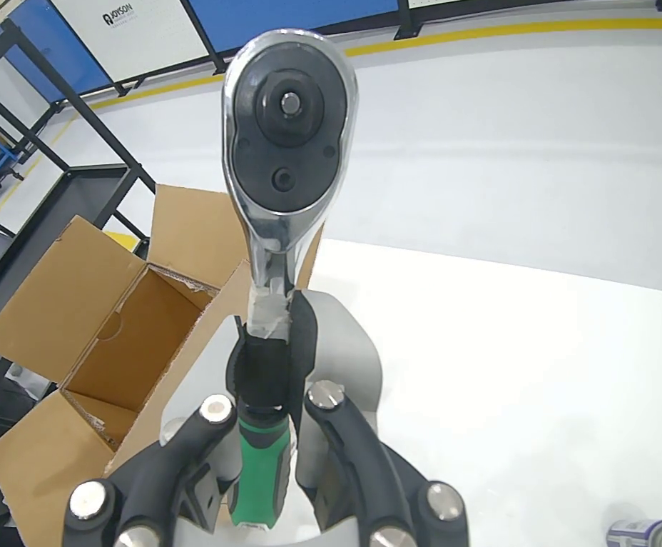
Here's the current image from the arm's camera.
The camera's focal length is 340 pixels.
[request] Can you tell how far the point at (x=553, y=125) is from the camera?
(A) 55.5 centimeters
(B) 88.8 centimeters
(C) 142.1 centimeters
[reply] C
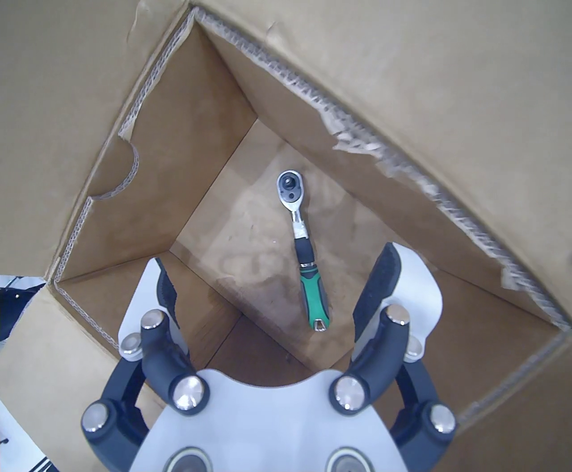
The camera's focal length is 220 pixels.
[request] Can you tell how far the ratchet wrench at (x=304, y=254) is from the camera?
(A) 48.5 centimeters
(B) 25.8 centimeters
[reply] B
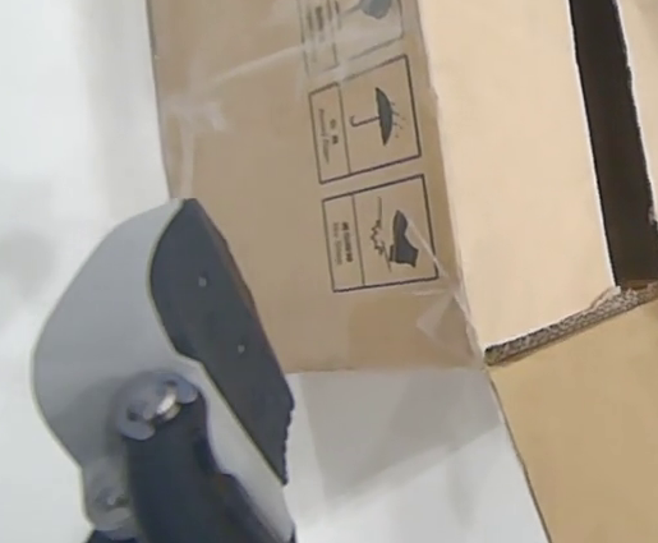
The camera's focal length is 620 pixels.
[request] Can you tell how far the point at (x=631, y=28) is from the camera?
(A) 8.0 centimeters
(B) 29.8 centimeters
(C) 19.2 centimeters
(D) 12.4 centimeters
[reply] B
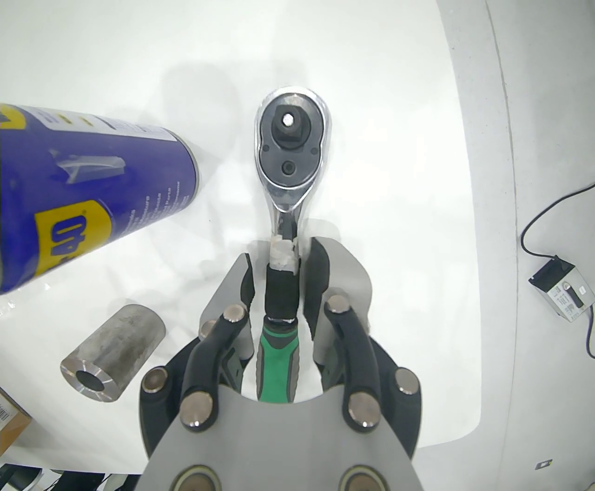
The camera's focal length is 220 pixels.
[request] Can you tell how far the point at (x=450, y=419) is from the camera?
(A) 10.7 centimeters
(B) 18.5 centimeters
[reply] B
